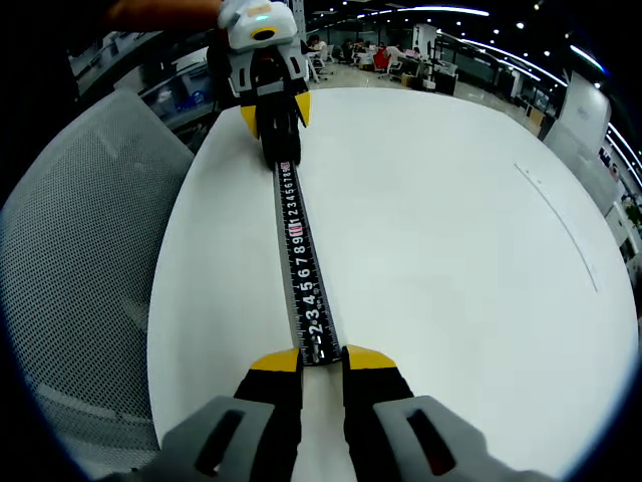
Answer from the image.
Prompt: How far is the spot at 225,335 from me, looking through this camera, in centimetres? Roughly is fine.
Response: Close to 13 centimetres.

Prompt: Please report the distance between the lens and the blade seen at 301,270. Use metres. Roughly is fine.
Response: The blade seen at 301,270 sits about 0.15 metres away.

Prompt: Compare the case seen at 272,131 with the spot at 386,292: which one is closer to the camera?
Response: The spot at 386,292, it seems.

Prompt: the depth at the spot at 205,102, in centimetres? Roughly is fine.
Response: Its depth is about 81 centimetres.

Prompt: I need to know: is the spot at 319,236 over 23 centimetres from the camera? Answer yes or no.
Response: No

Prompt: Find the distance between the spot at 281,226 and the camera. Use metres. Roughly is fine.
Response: About 0.18 metres.

